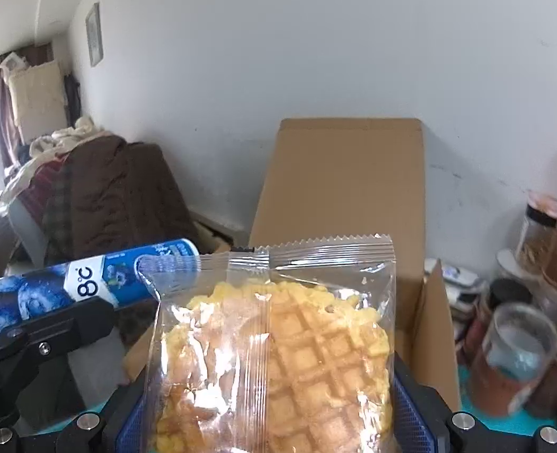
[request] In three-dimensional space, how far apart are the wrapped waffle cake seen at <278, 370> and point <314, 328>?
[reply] about 1.8 cm
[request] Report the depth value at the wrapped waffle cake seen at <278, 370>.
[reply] about 8.9 cm
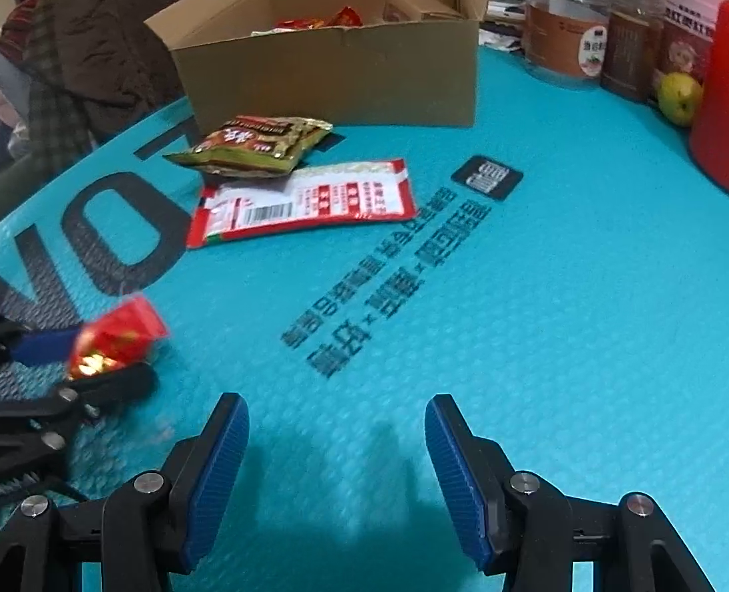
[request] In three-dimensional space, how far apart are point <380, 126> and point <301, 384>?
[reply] about 21.0 cm
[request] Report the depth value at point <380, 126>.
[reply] about 29.5 cm
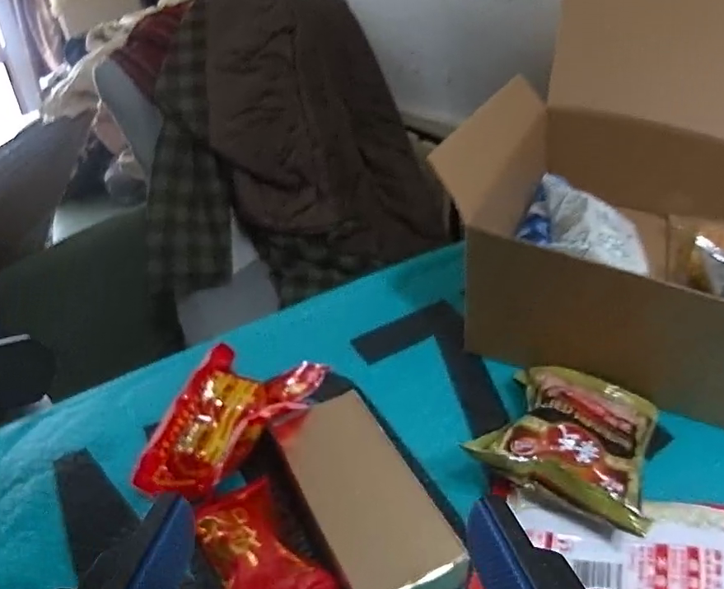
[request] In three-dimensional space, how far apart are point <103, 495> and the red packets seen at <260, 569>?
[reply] about 11.5 cm
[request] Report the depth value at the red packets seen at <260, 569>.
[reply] about 17.9 cm
